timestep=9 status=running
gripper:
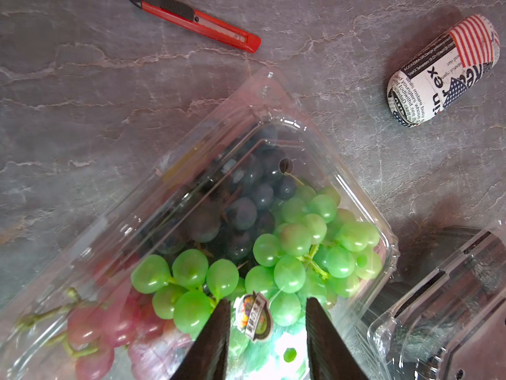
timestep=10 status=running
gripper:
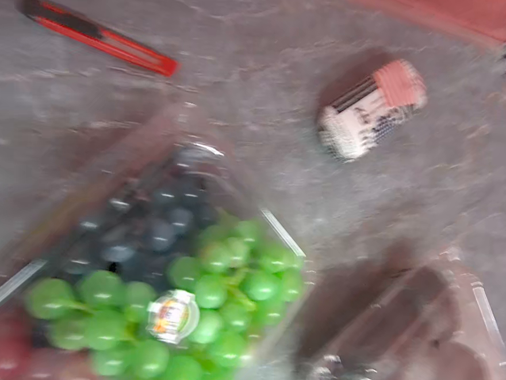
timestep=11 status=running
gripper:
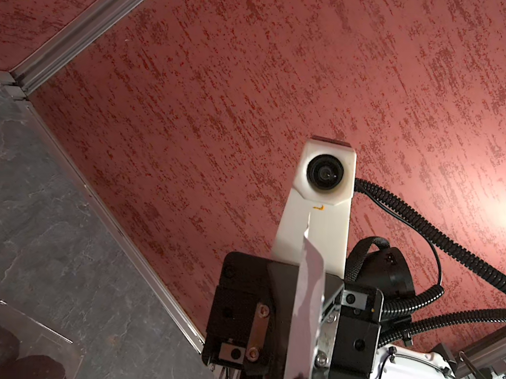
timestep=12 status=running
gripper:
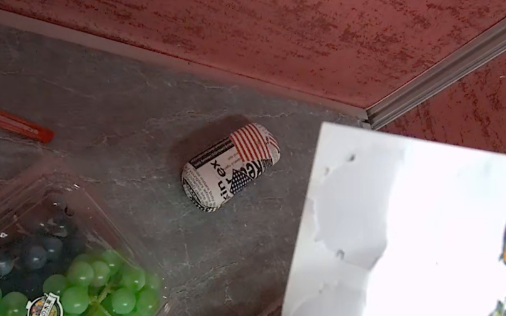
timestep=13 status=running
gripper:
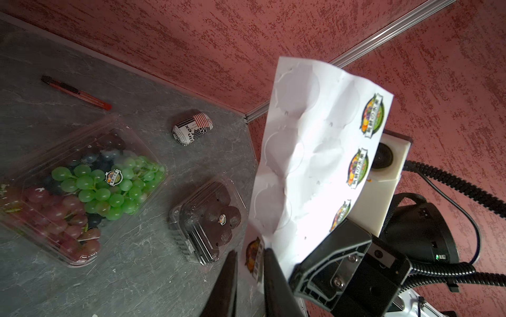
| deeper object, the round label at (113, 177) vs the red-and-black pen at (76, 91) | The red-and-black pen. |
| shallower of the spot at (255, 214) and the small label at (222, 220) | The spot at (255, 214). |
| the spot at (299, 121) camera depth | 81 mm. |
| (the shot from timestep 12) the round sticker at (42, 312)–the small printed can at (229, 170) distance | 268 mm. |
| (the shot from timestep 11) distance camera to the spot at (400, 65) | 620 mm. |
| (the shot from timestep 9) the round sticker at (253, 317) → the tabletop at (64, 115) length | 183 mm. |
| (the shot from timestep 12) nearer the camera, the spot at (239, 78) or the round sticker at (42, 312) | The round sticker at (42, 312). |
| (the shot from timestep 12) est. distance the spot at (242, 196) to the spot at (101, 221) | 240 mm. |
